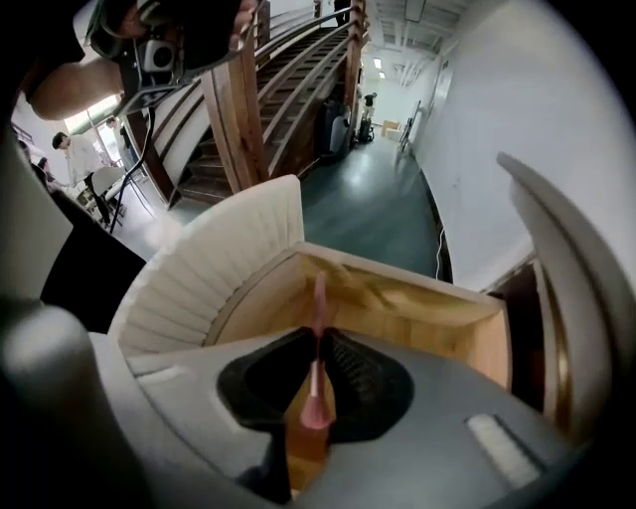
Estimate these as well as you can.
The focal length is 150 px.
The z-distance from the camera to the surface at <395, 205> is 1.403 meters.
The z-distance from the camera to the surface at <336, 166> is 1.760 meters.
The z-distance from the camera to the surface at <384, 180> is 1.694 meters.
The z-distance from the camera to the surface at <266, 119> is 1.005 meters.
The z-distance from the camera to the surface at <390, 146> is 2.789 meters.
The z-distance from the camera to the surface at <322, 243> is 1.056 meters.
